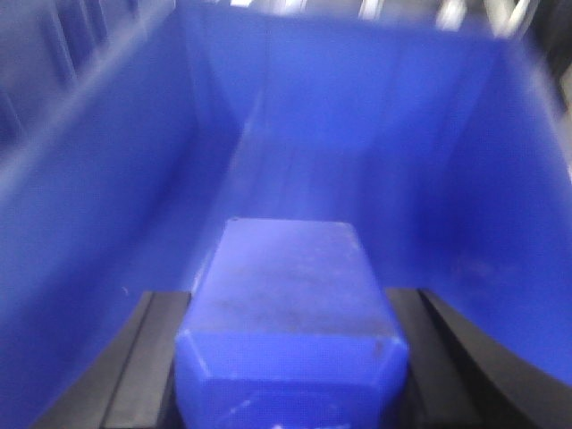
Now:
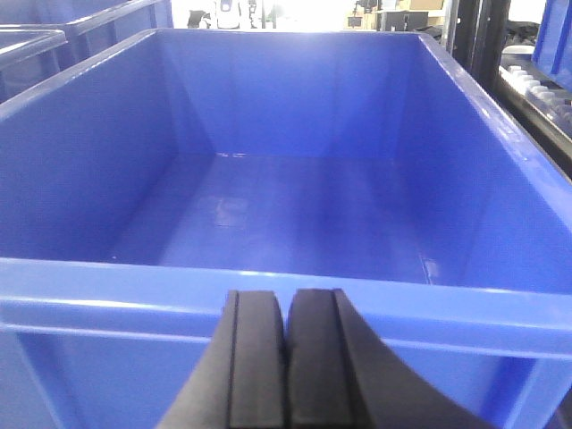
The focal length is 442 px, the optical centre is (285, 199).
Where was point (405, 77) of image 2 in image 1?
[478, 81]
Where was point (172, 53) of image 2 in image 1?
[197, 22]
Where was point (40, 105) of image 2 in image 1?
[35, 177]
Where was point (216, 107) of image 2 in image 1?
[246, 87]
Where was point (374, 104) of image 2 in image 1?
[433, 105]
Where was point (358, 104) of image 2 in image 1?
[415, 103]
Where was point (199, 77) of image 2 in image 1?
[228, 52]
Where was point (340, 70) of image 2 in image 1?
[401, 64]
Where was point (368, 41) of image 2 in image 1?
[442, 35]
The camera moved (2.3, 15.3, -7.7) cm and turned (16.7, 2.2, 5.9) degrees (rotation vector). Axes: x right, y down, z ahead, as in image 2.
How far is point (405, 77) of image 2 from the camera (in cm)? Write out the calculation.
Same point in image 1: (478, 81)
Lens distortion: small
With the camera's turn undone = (478, 81) rotated by (-16.7, -2.2, -5.9) degrees = (445, 196)
Shift in y = 196 - 77 = 119 px
Pixels from centre = 196 - 199 = -3 px
Depth = (focal length * move down - pixels from centre * move ahead) / shift = (442 * 15.3 - (-3) * (-7.7)) / 119 = (6762.6 - 23.1) / 119 = 6739.5 / 119 = 56.6 cm
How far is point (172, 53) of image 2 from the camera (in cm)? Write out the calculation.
Same point in image 1: (197, 22)
Lens distortion: small
With the camera's turn undone = (197, 22) rotated by (-16.7, -2.2, -5.9) degrees = (175, 168)
Shift in y = 168 - 53 = 115 px
Pixels from centre = 168 - 199 = -31 px
Depth = (focal length * move down - pixels from centre * move ahead) / shift = (442 * 15.3 - (-31) * (-7.7)) / 115 = (6762.6 - 238.7) / 115 = 6523.9 / 115 = 56.7 cm
